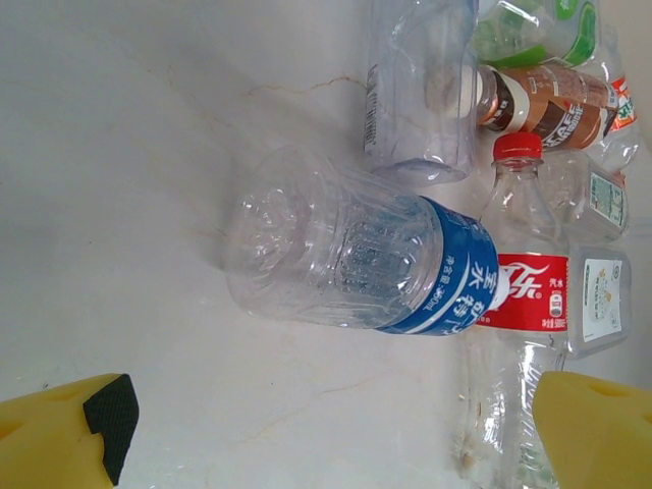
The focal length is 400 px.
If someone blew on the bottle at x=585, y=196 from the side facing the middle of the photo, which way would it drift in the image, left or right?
right
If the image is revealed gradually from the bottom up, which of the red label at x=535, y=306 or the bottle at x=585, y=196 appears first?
the red label
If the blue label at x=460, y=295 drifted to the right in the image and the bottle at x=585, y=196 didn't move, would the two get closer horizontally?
yes
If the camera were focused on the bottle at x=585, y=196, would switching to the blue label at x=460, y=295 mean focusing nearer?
yes
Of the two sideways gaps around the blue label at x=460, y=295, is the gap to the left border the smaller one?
no
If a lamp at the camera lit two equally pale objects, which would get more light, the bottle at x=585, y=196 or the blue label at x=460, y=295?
the blue label
